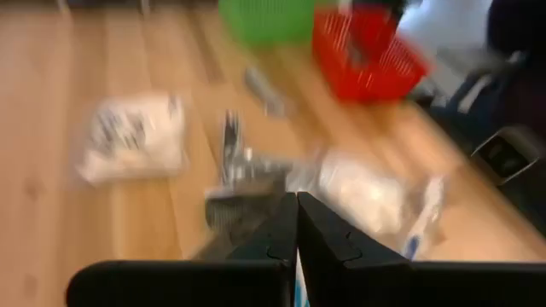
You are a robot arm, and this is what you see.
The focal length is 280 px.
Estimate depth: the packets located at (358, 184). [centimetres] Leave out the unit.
24.4
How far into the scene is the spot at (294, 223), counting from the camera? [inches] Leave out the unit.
3.0
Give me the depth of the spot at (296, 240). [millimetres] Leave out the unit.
68
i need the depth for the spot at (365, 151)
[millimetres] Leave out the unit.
305
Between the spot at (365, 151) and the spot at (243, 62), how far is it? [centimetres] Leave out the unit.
20.1
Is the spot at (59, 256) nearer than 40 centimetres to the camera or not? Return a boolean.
True
